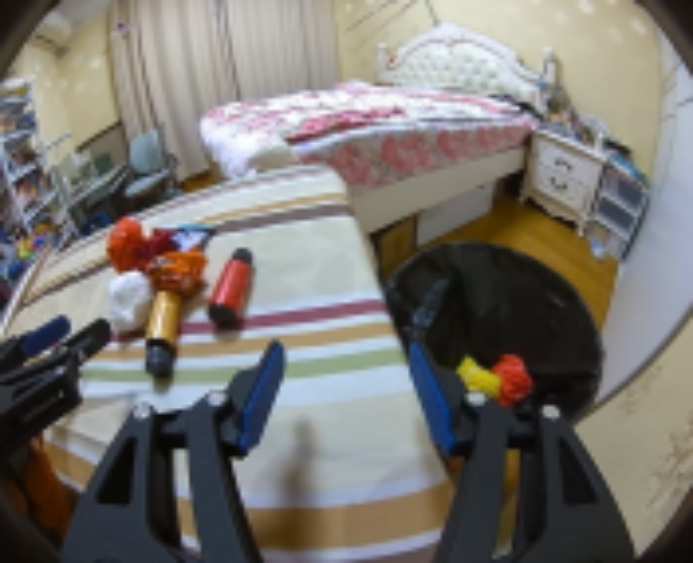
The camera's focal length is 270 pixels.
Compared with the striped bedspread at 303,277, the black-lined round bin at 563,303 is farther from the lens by 5.4 cm.
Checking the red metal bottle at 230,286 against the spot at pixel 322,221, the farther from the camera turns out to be the spot at pixel 322,221.
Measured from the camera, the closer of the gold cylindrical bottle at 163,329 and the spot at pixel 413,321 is the gold cylindrical bottle at 163,329.
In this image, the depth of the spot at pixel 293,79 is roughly 235.0 cm.
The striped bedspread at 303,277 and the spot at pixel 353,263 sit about 4.3 cm from each other.
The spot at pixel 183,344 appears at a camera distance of 16.6 cm.
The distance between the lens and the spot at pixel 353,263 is 22.2 cm.
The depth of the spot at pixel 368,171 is 77.9 cm.
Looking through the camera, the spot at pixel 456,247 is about 33.6 cm away.
